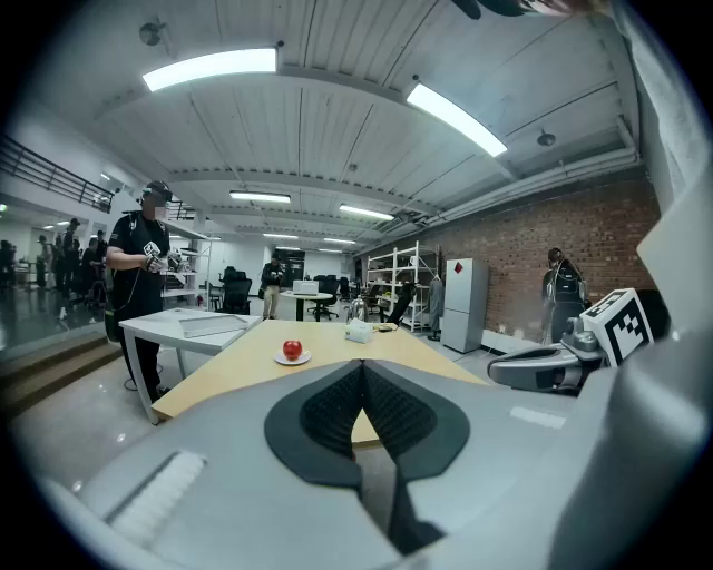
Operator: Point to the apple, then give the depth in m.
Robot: (x=292, y=350), 0.6 meters
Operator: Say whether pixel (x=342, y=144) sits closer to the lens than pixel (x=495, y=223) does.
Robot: yes
